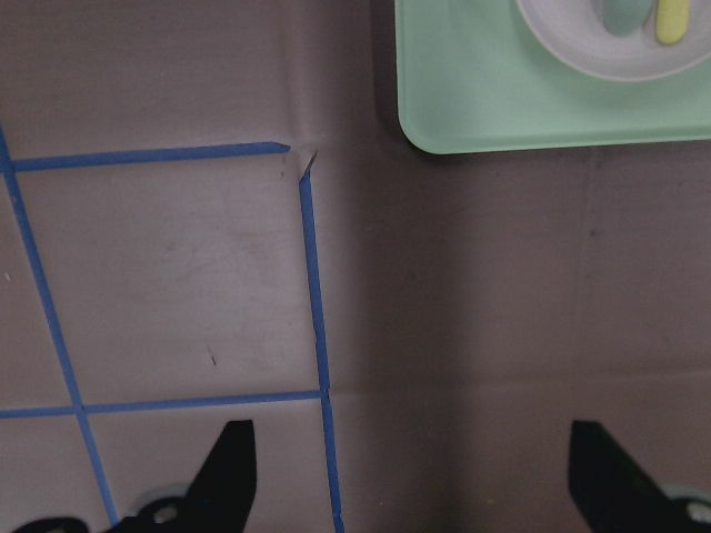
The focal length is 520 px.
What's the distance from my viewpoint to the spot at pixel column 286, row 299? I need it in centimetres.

46.4

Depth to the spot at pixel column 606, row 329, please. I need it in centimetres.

47.5

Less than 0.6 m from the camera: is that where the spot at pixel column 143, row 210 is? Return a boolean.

true

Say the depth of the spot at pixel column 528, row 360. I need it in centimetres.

48.5

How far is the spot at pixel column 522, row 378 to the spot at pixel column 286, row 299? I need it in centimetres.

23.4

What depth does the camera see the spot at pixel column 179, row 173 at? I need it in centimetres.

42.3

